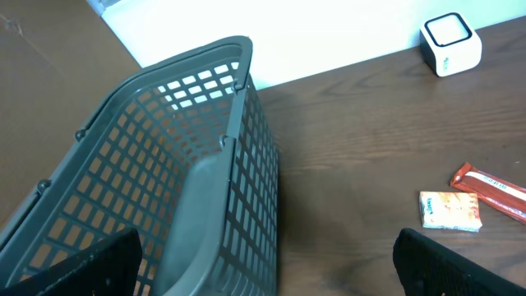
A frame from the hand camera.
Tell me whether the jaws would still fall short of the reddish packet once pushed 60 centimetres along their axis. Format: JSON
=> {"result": false}
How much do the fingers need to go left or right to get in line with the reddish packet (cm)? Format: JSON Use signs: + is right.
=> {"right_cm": 34.0}
